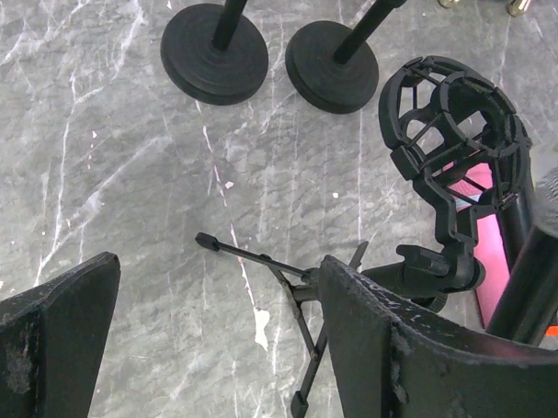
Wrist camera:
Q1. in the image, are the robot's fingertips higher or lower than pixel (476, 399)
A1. higher

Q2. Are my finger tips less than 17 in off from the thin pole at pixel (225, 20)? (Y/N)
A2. Y

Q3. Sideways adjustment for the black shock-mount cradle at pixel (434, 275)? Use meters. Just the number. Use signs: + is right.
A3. 0.099

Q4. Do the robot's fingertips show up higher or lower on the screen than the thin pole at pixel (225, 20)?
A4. lower

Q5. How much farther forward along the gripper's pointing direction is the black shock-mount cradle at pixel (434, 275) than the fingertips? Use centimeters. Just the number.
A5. 1.4

